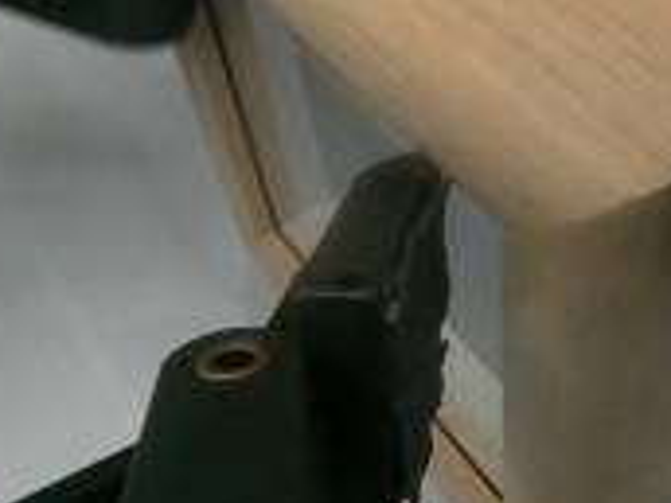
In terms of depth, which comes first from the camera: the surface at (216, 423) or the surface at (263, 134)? the surface at (216, 423)
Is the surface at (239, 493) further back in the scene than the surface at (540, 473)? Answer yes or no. no
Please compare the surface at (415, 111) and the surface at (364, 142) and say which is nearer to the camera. the surface at (415, 111)
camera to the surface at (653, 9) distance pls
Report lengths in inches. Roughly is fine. 3 in
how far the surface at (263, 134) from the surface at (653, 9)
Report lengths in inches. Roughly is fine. 4 in
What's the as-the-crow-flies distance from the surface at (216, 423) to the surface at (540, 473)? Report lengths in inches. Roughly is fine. 2 in
